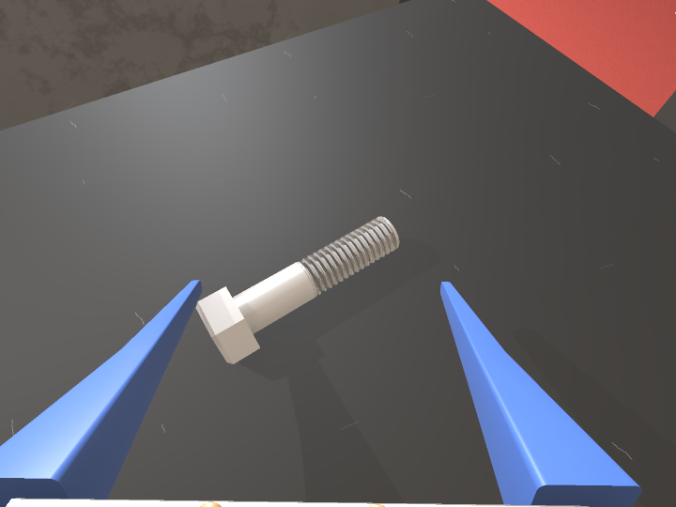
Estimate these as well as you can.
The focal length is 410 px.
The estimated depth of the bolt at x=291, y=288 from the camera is 7 inches.
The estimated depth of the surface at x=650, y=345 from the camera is 8 inches.
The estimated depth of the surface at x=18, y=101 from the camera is 14 inches.
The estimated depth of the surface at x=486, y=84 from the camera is 12 inches.
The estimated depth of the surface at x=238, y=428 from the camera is 7 inches.
